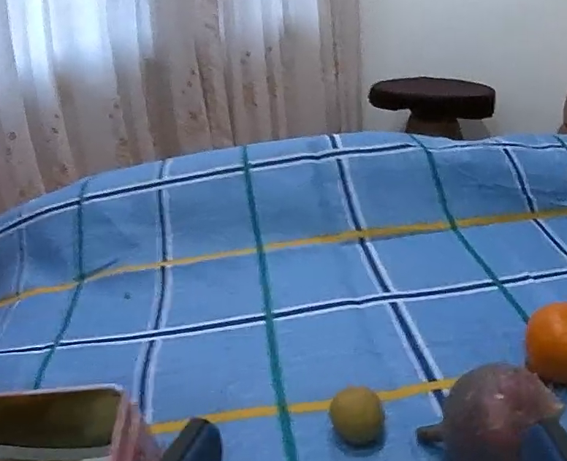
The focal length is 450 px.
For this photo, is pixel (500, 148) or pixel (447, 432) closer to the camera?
Pixel (447, 432)

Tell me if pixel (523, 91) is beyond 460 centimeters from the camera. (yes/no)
No

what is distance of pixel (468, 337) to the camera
~23.5 centimeters

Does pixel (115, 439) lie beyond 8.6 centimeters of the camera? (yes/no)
Yes

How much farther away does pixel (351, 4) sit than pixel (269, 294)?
~188.4 centimeters

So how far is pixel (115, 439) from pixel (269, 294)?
~16.3 centimeters

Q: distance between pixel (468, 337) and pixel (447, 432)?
~9.5 centimeters

